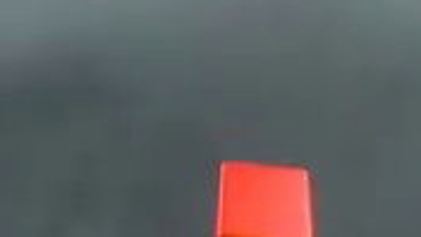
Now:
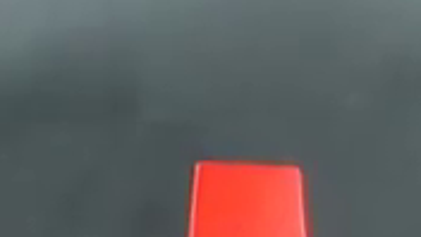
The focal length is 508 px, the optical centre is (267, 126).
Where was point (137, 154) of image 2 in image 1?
[146, 152]
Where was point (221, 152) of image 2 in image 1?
[229, 152]
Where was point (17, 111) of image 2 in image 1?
[31, 107]
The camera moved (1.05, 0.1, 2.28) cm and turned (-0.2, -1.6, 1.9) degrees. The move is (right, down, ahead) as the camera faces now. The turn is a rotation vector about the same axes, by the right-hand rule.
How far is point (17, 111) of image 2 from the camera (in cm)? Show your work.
Same point in image 1: (31, 107)
Lens distortion: too large to triangulate
Depth by eye ≈ 31.5 cm
